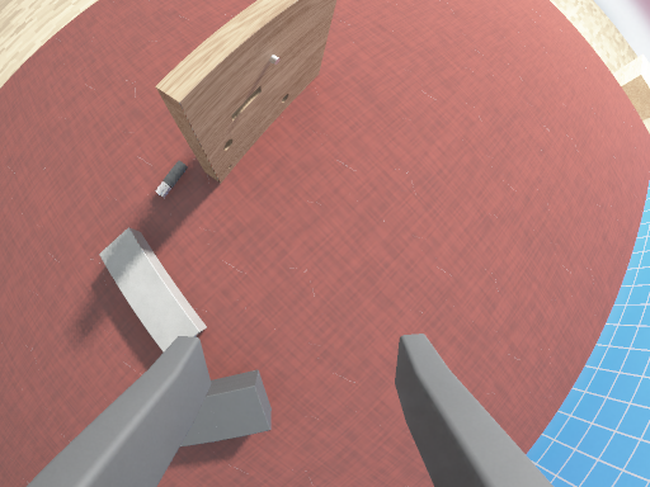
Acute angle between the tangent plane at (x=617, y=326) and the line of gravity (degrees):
0
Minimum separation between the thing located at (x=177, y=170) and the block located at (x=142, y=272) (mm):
47
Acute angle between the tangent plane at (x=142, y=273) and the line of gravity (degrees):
90
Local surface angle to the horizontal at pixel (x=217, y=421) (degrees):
0
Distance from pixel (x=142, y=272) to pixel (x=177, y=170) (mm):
118
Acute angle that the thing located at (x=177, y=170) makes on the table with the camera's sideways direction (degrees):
56
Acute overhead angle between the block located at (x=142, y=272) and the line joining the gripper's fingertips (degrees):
53
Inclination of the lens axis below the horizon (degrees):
79
